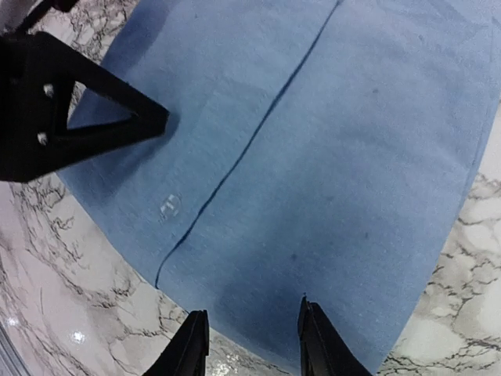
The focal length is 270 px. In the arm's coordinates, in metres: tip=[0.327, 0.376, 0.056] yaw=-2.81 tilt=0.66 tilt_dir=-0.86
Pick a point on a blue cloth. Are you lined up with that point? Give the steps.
Blue cloth: pixel (311, 168)
Spot straight below the gripper: (265, 300)
Offset right in the picture ≈ 0.024 m
Offset up in the picture ≈ 0.065 m
Picture right, in the arm's axes = (cos(yaw), sin(yaw)) = (cos(-2.81), sin(-2.81)) = (-0.946, -0.326)
Picture up, in the arm's axes = (-sin(yaw), cos(yaw)) = (0.326, -0.946)
Move = offset right × picture right + offset up × picture up = 0.024 × (-0.946, -0.326) + 0.065 × (0.326, -0.946) = (-0.002, -0.069) m
Target = tip + move = (0.327, 0.376) + (-0.002, -0.069) = (0.325, 0.307) m
Length of the move = √((-0.002)² + (-0.069)²) = 0.069 m
Lined up (within 0.02 m)? 0.069 ≥ 0.02, so no
